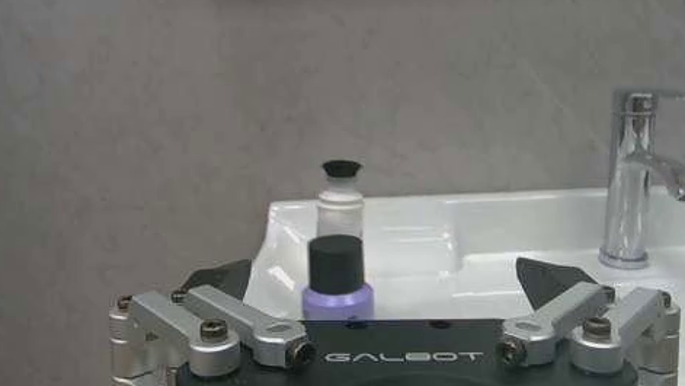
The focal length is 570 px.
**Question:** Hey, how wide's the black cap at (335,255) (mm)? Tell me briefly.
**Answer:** roughly 32 mm

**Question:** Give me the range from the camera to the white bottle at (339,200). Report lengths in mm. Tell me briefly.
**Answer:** Somewhere near 459 mm.

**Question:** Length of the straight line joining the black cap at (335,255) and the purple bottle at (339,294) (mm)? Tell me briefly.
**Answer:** Somewhere around 23 mm.

